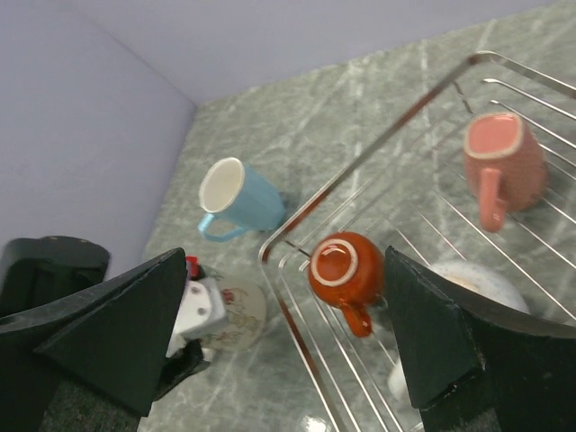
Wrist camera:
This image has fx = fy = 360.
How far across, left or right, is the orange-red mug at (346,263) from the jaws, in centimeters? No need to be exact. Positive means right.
6
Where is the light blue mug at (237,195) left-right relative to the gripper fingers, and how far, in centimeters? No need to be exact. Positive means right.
-7
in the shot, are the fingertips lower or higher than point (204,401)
higher
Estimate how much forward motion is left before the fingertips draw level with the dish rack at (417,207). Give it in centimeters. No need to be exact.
20
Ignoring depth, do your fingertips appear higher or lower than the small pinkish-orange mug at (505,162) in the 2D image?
lower
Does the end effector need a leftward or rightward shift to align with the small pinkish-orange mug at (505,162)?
right
